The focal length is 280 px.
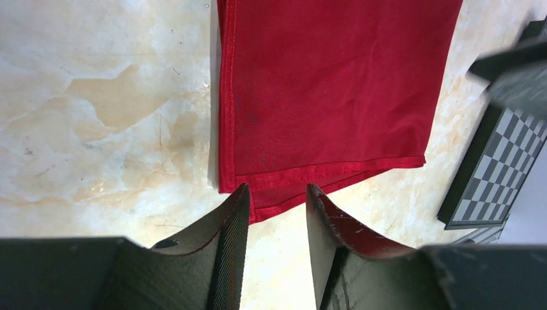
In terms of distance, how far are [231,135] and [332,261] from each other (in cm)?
12.0

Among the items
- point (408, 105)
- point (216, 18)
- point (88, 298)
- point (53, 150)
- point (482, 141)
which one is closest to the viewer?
point (88, 298)

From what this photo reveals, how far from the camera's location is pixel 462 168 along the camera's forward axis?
41.0 centimetres

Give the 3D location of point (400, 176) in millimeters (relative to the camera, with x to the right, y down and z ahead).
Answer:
(143, 25, 324)

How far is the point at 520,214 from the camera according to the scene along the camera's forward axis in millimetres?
680

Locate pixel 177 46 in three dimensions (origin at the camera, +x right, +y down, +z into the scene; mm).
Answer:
(-53, -57, 145)

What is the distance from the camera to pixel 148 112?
5.83 inches

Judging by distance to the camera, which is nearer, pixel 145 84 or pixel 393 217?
pixel 145 84

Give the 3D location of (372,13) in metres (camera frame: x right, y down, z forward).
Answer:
(0.072, -0.108, 0.212)

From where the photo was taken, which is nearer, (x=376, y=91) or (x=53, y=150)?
(x=53, y=150)

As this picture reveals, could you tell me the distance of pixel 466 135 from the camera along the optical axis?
1.283ft

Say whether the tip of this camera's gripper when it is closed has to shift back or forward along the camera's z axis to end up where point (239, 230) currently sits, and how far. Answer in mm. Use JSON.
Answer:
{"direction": "back", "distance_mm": 41}

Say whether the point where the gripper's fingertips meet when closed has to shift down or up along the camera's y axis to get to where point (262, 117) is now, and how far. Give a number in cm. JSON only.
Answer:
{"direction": "up", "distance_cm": 4.5}

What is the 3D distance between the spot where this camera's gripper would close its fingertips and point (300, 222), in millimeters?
111

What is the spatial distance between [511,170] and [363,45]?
471 mm

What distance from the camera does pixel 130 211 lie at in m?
0.160

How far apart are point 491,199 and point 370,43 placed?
44.0 centimetres

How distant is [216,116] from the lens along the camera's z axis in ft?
0.561

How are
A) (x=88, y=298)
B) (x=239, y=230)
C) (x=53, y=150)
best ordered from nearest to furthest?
(x=88, y=298) < (x=239, y=230) < (x=53, y=150)

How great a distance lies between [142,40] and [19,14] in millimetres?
44

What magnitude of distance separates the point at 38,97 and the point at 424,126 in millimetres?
329

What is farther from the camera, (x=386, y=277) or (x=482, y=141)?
(x=482, y=141)

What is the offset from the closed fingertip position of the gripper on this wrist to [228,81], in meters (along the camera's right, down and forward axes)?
(-0.030, -0.063, 0.016)

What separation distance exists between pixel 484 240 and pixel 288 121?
2.250 feet

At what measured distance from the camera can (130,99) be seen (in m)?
0.141

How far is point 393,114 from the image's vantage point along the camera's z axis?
271mm

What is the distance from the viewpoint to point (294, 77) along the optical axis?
193 mm
